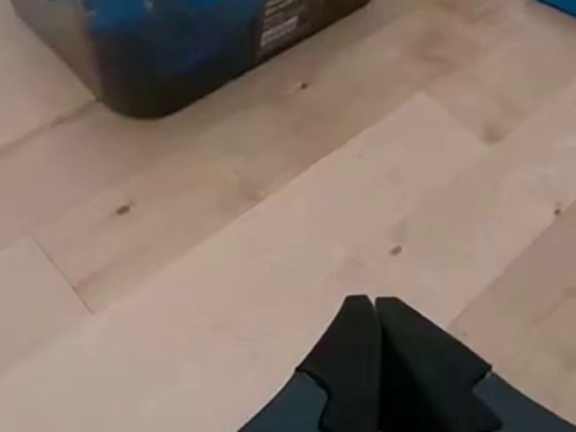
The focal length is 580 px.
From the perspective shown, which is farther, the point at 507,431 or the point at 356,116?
the point at 356,116

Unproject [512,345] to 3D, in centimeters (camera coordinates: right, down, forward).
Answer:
(9.3, 5.3, 23.2)

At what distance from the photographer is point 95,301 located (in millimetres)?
228

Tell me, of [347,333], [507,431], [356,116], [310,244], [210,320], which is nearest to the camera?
[507,431]

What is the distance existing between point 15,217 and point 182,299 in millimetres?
80

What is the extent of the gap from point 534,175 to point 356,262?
106mm

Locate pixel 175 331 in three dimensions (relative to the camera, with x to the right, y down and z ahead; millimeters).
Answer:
(-43, 45, 224)

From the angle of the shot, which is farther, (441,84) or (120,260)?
(441,84)

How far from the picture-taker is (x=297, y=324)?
0.229 meters

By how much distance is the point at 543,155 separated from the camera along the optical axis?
28.8cm

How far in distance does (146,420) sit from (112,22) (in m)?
0.152

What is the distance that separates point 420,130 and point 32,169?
7.20 inches

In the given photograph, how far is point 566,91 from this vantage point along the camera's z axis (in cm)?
31.5

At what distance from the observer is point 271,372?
21.8 centimetres

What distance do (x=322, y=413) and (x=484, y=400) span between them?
0.019 metres

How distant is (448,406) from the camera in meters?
0.063

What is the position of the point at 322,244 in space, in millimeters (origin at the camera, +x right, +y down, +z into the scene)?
(15, 12, 250)

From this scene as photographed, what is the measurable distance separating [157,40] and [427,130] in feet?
0.448

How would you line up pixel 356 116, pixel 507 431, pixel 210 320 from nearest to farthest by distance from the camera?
pixel 507 431 → pixel 210 320 → pixel 356 116

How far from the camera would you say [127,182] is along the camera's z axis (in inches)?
10.17

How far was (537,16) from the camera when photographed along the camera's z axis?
0.347 metres

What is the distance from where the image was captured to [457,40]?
0.329 metres
